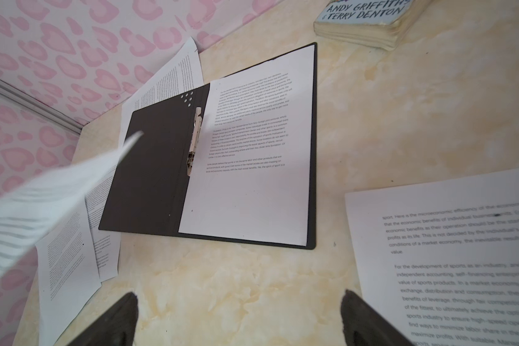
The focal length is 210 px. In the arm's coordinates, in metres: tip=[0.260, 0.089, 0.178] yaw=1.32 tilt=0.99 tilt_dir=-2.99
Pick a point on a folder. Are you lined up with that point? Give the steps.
Folder: pixel (149, 179)
Where the gripper would land if lowered straight down: (314, 290)
Error right in the image ≈ -0.312 m
Error up in the image ≈ 0.199 m
Image right, in the arm's axes = (cos(yaw), sin(yaw)) = (cos(1.32), sin(1.32)) = (0.248, 0.969)
Image up, in the arm's axes = (-sin(yaw), cos(yaw)) = (-0.969, 0.248)
Move = error right × image right + error up × image up = -0.312 × (0.248, 0.969) + 0.199 × (-0.969, 0.248) = (-0.270, -0.253) m
Goal = tip + move = (0.260, 0.089) + (-0.270, -0.253) = (-0.010, -0.164) m
Length of the move = √((-0.270)² + (-0.253)²) = 0.370 m
Lined up (within 0.02 m)? 0.370 ≥ 0.02, so no
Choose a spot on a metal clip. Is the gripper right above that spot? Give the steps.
Metal clip: pixel (195, 140)
Where the gripper would land if lowered straight down: (314, 290)
Error right in the image ≈ -0.167 m
Error up in the image ≈ 0.227 m
Image right, in the arm's axes = (cos(yaw), sin(yaw)) = (cos(1.32), sin(1.32)) = (0.248, 0.969)
Image up, in the arm's axes = (-sin(yaw), cos(yaw)) = (-0.969, 0.248)
Move = error right × image right + error up × image up = -0.167 × (0.248, 0.969) + 0.227 × (-0.969, 0.248) = (-0.261, -0.106) m
Goal = tip + move = (0.260, 0.089) + (-0.261, -0.106) = (-0.001, -0.017) m
Length of the move = √((-0.261)² + (-0.106)²) = 0.282 m
Lined up (within 0.02 m)? 0.282 ≥ 0.02, so no
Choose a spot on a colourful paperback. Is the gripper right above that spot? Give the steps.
Colourful paperback: pixel (366, 19)
Where the gripper would land if lowered straight down: (314, 290)
Error right in the image ≈ 0.116 m
Error up in the image ≈ 0.299 m
Image right, in the arm's axes = (cos(yaw), sin(yaw)) = (cos(1.32), sin(1.32)) = (0.248, 0.969)
Image up, in the arm's axes = (-sin(yaw), cos(yaw)) = (-0.969, 0.248)
Move = error right × image right + error up × image up = 0.116 × (0.248, 0.969) + 0.299 × (-0.969, 0.248) = (-0.261, 0.187) m
Goal = tip + move = (0.260, 0.089) + (-0.261, 0.187) = (-0.001, 0.276) m
Length of the move = √((-0.261)² + 0.187²) = 0.321 m
Lined up (within 0.02 m)? 0.321 ≥ 0.02, so no
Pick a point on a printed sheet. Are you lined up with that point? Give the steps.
Printed sheet: pixel (251, 179)
Where the gripper would land if lowered straight down: (314, 290)
Error right in the image ≈ -0.071 m
Error up in the image ≈ 0.141 m
Image right, in the arm's axes = (cos(yaw), sin(yaw)) = (cos(1.32), sin(1.32)) = (0.248, 0.969)
Image up, in the arm's axes = (-sin(yaw), cos(yaw)) = (-0.969, 0.248)
Move = error right × image right + error up × image up = -0.071 × (0.248, 0.969) + 0.141 × (-0.969, 0.248) = (-0.154, -0.034) m
Goal = tip + move = (0.260, 0.089) + (-0.154, -0.034) = (0.106, 0.055) m
Length of the move = √((-0.154)² + (-0.034)²) = 0.158 m
Lined up (within 0.02 m)? 0.158 ≥ 0.02, so no
